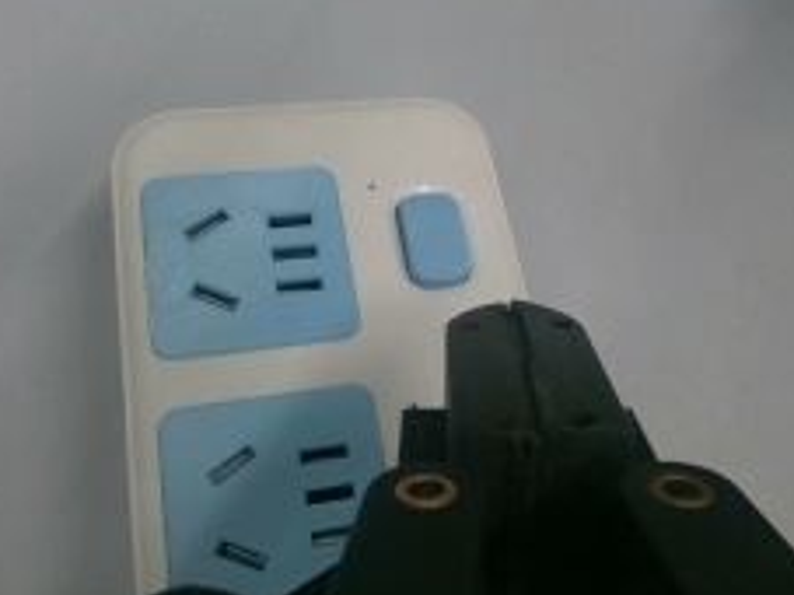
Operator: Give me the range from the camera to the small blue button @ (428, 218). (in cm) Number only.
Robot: 14.1
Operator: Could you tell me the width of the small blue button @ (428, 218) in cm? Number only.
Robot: 1.2
